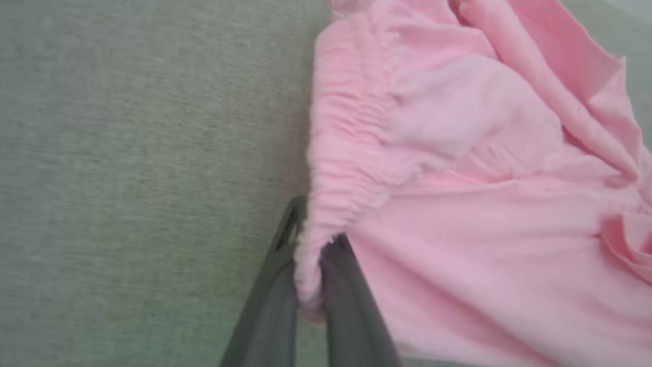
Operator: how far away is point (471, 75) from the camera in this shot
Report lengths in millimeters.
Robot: I'd say 118 mm.
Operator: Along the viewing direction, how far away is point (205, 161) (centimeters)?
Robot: Its depth is about 12.6 cm.
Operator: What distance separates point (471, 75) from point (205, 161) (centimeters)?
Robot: 11.3 cm or so.
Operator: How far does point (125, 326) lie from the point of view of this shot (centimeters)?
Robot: Estimated at 10.1 cm.
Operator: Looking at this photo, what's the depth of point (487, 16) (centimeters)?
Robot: It's about 17.1 cm away.
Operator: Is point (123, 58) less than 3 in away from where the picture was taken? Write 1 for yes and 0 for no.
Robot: 0
